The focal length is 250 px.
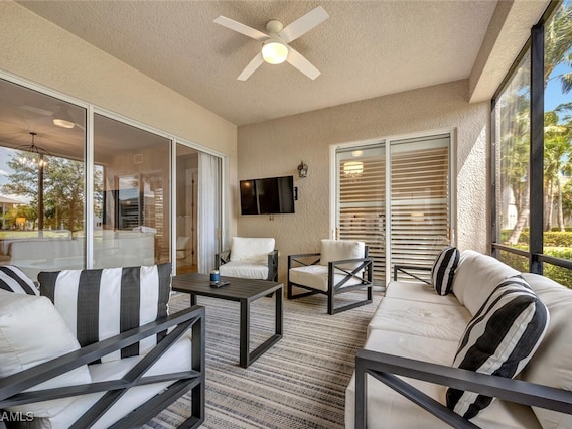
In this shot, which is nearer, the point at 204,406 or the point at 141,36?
the point at 204,406

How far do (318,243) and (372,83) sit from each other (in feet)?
7.89

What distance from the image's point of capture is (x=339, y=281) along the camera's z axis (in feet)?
9.97

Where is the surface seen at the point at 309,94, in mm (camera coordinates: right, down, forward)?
(339, -1706, 3579)

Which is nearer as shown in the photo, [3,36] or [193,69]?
[3,36]

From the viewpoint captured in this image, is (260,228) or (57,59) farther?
(260,228)

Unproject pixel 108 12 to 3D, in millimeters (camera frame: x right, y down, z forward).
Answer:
(-1534, -1745, 2190)

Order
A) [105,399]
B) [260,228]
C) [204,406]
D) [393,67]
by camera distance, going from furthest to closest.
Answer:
[260,228] → [393,67] → [204,406] → [105,399]

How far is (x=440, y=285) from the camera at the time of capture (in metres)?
2.34

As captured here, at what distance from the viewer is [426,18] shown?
2225 mm

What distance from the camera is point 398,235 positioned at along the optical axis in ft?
12.1

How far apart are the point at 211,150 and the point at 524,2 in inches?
153

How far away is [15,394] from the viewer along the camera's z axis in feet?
2.41

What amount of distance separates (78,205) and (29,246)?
516 millimetres

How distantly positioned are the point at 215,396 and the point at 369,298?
7.50 feet

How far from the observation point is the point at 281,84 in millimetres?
3290

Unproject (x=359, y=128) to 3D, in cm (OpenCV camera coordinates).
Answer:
(112, -131, 384)

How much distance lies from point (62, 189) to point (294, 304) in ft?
9.24

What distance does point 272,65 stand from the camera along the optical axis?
2919 millimetres

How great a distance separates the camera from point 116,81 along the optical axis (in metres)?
2.85

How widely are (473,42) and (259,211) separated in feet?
11.4

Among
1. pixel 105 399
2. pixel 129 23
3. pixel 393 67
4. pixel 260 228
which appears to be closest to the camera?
pixel 105 399

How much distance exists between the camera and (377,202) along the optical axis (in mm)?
3858
